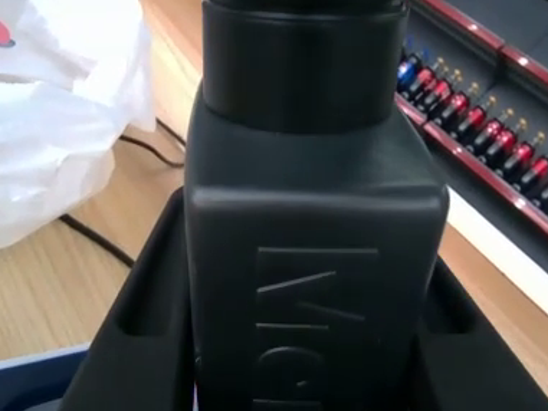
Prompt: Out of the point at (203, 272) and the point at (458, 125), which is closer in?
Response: point at (203, 272)

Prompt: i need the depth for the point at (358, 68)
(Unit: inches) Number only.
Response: 2.7

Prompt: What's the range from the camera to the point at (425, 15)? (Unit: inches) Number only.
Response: 87.7

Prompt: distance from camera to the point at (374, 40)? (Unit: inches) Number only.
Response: 2.6

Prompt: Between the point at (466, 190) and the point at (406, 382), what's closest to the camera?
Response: point at (406, 382)

